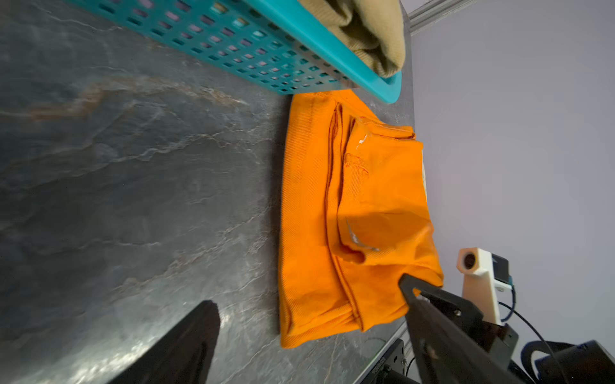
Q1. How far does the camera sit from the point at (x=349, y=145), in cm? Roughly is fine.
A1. 28 centimetres.

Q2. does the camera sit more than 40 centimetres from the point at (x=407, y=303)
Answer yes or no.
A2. No.

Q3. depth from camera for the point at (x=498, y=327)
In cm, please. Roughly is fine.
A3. 21 centimetres.

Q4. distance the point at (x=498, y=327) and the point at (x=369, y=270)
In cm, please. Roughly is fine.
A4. 13 centimetres.

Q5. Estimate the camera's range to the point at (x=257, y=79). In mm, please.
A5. 185 millimetres.

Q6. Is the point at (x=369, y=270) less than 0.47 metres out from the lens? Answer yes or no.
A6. Yes.

